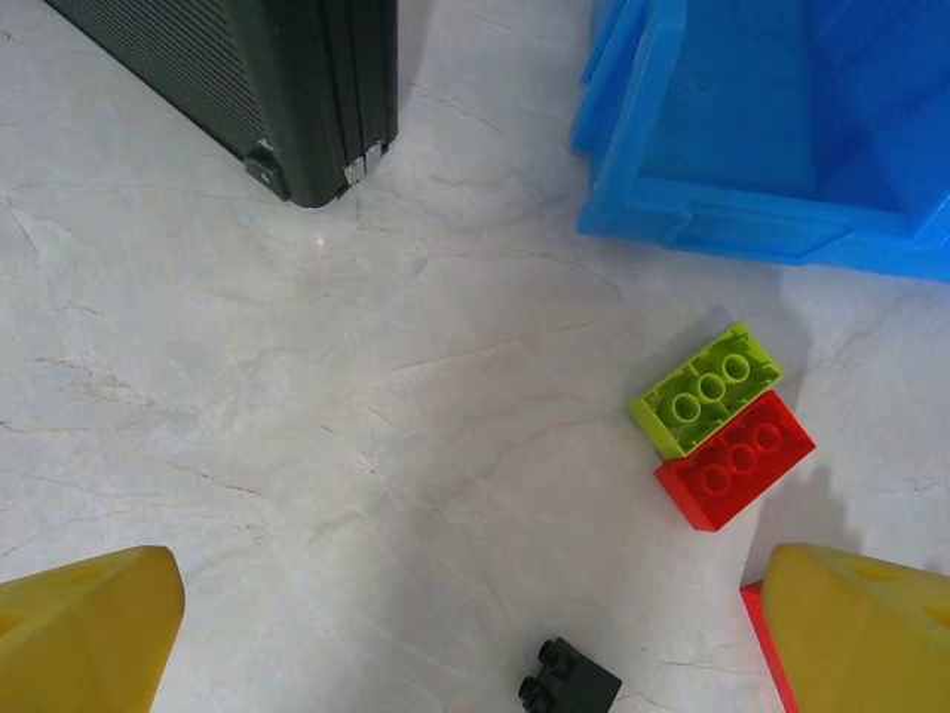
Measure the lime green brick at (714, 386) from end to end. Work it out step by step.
Physical size: about 6.7 cm
Edges: (649, 436), (763, 350)
Apparent size = sqrt((763 - 649)^2 + (436 - 350)^2) = 143 px
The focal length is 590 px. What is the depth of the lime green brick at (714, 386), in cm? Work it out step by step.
Distance from the camera = focal length * physical size / apparent size = 590 * 6.7 / 143 = 27.6 cm
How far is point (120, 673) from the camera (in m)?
0.08
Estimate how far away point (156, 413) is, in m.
0.25
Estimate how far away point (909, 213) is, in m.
0.25
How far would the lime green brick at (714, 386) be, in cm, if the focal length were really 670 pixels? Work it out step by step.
Distance from the camera = focal length * physical size / apparent size = 670 * 6.7 / 143 = 31.4 cm
